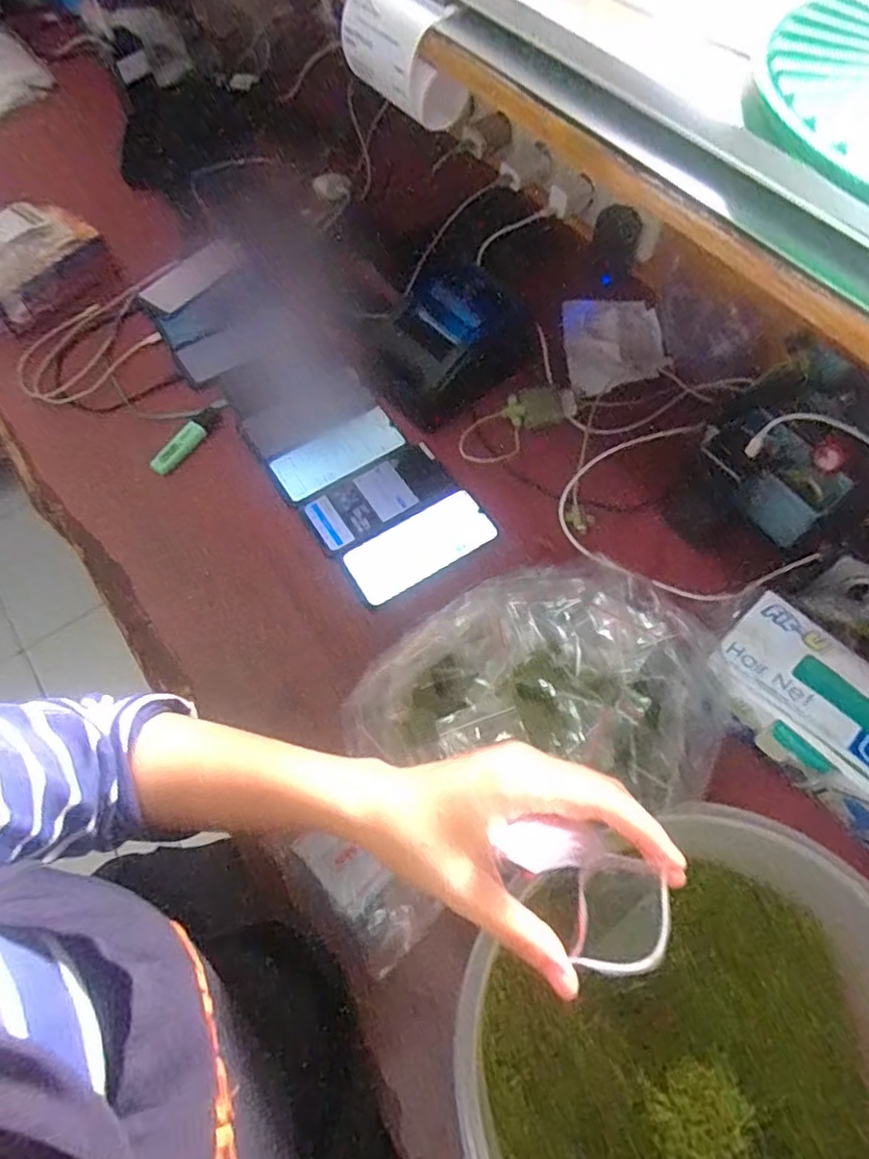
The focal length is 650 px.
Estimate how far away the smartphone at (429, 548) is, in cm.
71.7
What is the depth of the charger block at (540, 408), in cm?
79.0
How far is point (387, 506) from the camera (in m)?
0.73
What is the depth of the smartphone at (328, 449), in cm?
76.3
